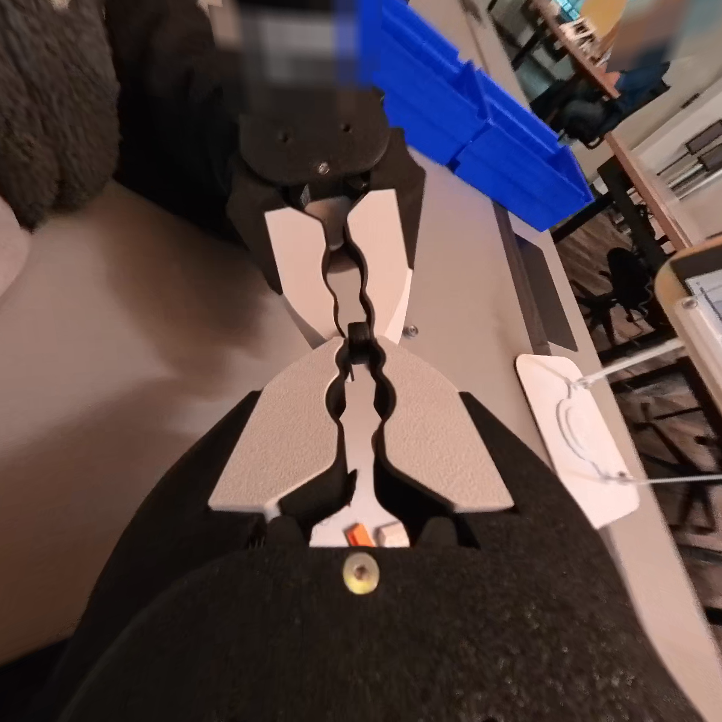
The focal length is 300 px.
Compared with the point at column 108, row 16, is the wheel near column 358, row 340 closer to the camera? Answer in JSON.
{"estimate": true}
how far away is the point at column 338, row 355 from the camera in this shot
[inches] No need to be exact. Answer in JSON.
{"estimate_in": 4}
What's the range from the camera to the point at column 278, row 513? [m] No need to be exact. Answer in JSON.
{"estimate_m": 0.06}
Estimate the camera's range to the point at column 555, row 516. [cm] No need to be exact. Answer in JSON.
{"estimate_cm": 6}
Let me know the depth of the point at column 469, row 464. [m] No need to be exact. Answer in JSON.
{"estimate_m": 0.07}
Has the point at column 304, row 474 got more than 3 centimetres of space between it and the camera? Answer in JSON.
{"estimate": true}
